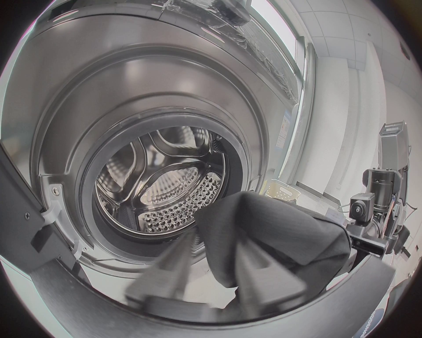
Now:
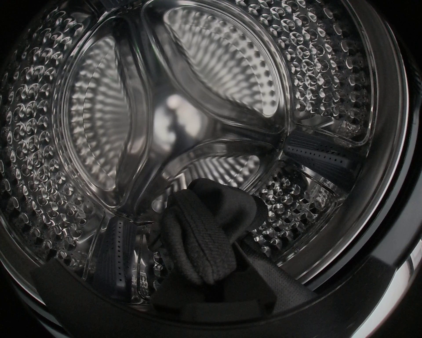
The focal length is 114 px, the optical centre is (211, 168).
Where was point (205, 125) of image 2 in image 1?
[167, 158]
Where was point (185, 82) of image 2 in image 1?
[158, 143]
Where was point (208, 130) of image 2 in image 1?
[167, 161]
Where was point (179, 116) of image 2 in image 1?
[157, 156]
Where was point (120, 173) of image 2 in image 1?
[128, 182]
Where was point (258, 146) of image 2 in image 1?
[194, 163]
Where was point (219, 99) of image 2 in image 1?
[172, 147]
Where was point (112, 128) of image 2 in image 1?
[127, 162]
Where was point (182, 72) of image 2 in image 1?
[156, 139]
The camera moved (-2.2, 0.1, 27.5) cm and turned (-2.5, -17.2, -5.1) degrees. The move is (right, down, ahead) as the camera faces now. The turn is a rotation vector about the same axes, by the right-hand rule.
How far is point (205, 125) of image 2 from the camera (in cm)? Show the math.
Match in image 1: (167, 158)
Lens distortion: small
Without the rotation = (167, 158) rotated by (2.5, 17.2, 5.1) degrees = (204, 152)
Parallax in y = 152 - 125 = 27 px
Pixels from centre = 152 - 168 = -16 px
Depth = (focal length * move down - pixels from centre * move ahead) / parallax = (114 * 0.1 - (-16) * 27.5) / 27 = (11.4 - (-440)) / 27 = 451.4 / 27 = 16.7 cm
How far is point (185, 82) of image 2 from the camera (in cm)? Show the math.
Match in image 1: (158, 143)
Lens distortion: too large to triangulate
Estimated depth ~ 13.0 cm
